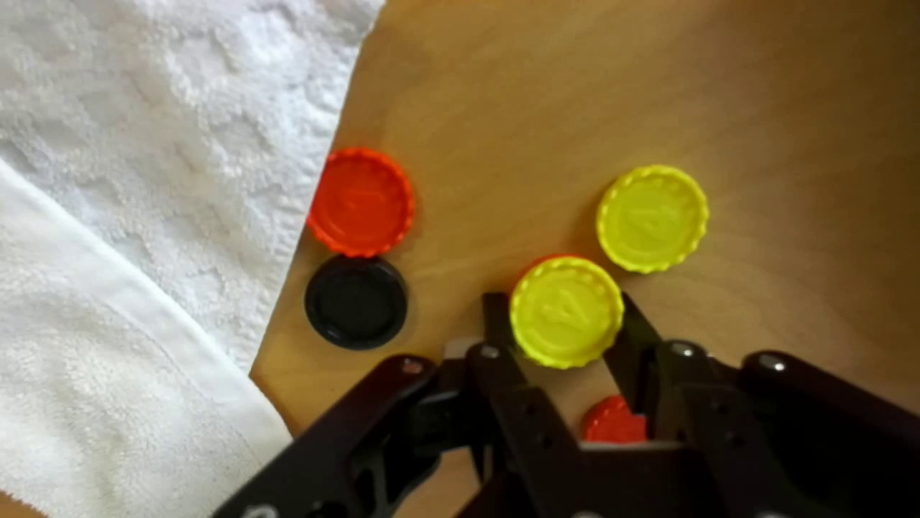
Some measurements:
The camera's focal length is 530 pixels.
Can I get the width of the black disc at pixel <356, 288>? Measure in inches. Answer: About 1.2 in.
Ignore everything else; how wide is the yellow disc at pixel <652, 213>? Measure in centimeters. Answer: Probably around 3.2 cm.
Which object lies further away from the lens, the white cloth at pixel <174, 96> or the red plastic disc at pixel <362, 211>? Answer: The red plastic disc sits farther back.
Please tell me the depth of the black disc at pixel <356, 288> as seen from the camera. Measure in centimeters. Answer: Estimated at 16.1 cm.
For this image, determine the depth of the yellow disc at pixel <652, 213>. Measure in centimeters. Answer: 15.3 cm or so.
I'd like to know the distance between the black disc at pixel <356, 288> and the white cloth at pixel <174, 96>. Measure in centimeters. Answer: About 7.0 cm.
